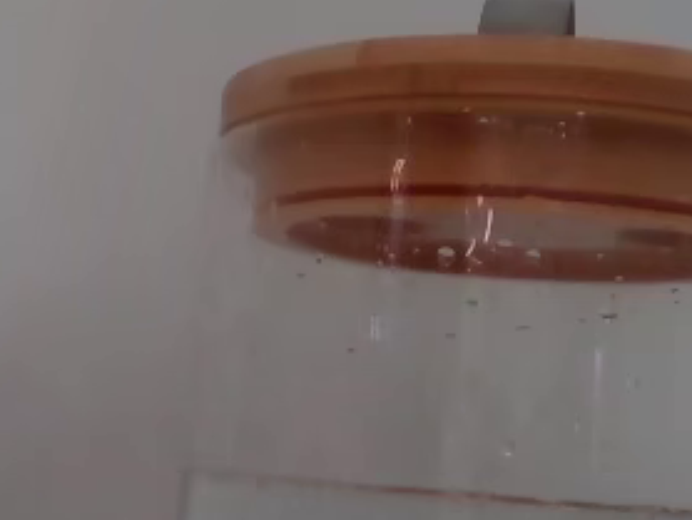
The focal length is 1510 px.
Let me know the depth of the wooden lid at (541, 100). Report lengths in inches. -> I'd estimate 11.6 inches.
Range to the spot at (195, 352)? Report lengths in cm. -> 42.6 centimetres.
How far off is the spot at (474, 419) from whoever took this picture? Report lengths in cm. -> Depth: 29.7 centimetres.
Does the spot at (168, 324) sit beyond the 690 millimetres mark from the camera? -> nope
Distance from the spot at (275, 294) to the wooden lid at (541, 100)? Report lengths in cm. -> My estimate is 7.6 centimetres.
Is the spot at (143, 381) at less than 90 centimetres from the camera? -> yep
